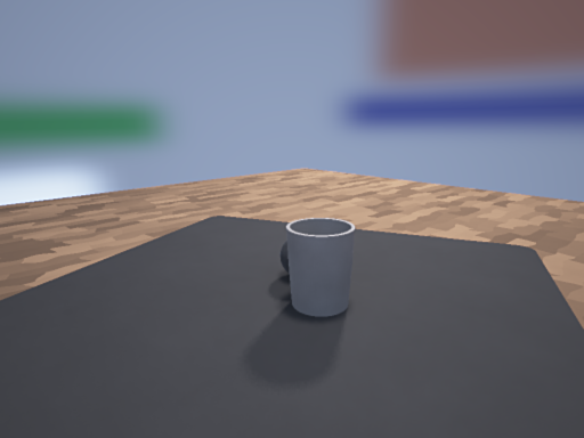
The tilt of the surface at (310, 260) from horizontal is 87 degrees.
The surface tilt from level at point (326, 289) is 86 degrees.
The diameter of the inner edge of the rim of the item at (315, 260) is 0.046 m.
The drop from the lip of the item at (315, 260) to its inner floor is 0.054 m.
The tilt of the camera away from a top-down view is 75 degrees.
